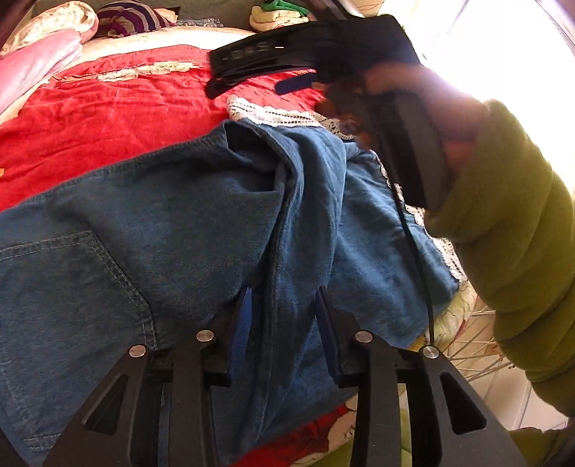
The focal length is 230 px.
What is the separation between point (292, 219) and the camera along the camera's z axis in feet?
0.465

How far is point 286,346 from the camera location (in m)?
0.112

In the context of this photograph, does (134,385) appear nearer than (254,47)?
Yes

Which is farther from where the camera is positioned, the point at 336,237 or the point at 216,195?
the point at 336,237

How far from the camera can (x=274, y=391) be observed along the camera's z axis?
9.9 centimetres

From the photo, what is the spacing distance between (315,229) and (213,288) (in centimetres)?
7.6

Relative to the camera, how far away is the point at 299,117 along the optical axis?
10.77 inches

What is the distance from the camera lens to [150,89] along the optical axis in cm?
22.8

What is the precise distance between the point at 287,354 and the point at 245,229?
2.84 inches

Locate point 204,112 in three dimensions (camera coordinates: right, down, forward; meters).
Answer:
(-0.098, -0.143, 0.231)

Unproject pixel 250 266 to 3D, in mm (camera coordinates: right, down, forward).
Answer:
(-19, 17, 118)

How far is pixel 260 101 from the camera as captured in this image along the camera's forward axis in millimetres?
297

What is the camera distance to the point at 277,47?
0.334ft

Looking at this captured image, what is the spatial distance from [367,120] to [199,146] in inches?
4.39

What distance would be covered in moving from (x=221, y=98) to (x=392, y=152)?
0.797 ft

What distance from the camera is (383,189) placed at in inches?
9.95

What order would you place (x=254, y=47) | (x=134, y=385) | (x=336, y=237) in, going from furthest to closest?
(x=336, y=237), (x=254, y=47), (x=134, y=385)
